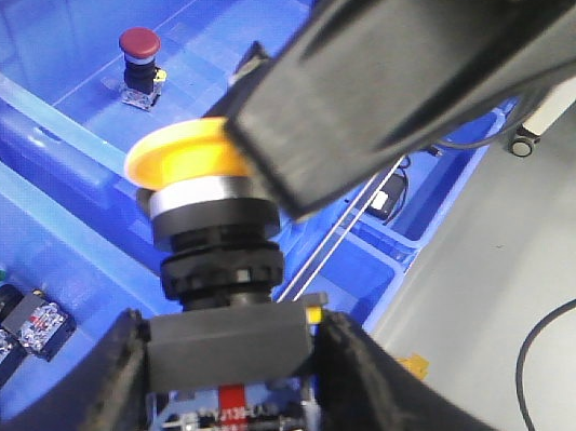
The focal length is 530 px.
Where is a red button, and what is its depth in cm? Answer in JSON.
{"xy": [139, 41], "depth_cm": 54.1}
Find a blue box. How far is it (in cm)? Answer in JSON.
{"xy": [27, 59], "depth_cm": 48.4}
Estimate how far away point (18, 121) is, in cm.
34.7
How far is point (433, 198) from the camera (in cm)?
123.3
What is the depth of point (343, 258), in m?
1.01
